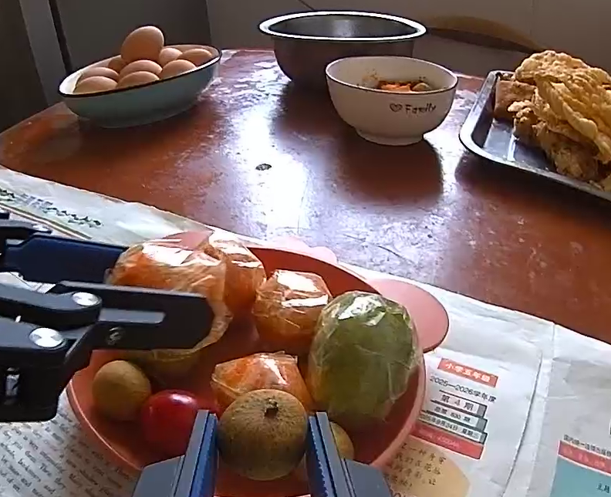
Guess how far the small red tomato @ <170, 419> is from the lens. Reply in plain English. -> From the viewpoint of this photo, the small red tomato @ <170, 419> is 16.5 centimetres away.
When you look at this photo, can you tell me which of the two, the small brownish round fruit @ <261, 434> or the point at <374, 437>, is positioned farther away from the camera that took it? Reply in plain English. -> For the small brownish round fruit @ <261, 434> versus the point at <374, 437>, the deeper object is the point at <374, 437>.
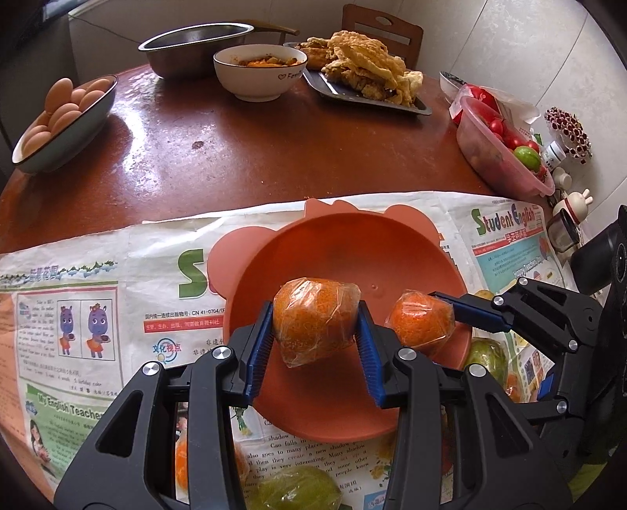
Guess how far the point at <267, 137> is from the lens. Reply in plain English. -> From the viewpoint of this photo, the point at <267, 137> is 22.0 centimetres away.
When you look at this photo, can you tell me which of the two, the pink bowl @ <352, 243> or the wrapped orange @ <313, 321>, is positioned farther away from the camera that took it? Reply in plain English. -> For the pink bowl @ <352, 243> versus the wrapped orange @ <313, 321>, the deeper object is the pink bowl.
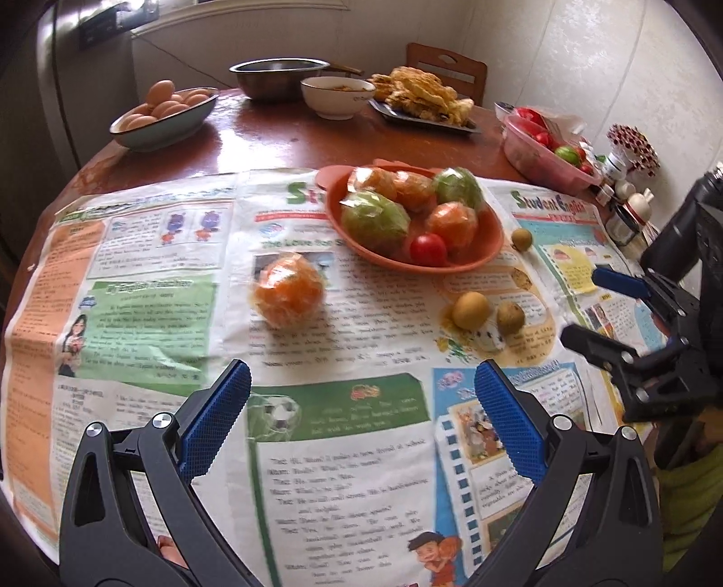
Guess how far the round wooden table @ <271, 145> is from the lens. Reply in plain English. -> From the viewpoint of this photo, the round wooden table @ <271, 145> is 30.4 centimetres away.
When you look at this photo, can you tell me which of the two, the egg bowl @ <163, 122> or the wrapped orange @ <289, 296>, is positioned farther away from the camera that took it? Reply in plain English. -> For the egg bowl @ <163, 122> versus the wrapped orange @ <289, 296>, the deeper object is the egg bowl.
